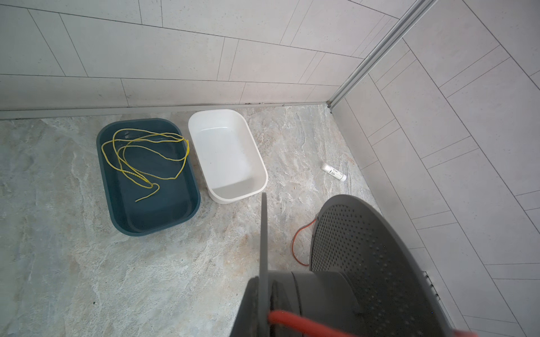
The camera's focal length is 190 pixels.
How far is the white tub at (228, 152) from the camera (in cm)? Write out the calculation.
Real size ≈ 16.3 cm
Edges: (199, 162), (256, 144)
Size in the image = √((256 − 199)² + (162 − 144)²) = 60 px
Depth = focal length × real size ÷ size in the image = 190 × 16.3 ÷ 60 = 51.6 cm
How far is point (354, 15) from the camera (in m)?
0.527
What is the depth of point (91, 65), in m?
0.400
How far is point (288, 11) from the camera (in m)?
0.453
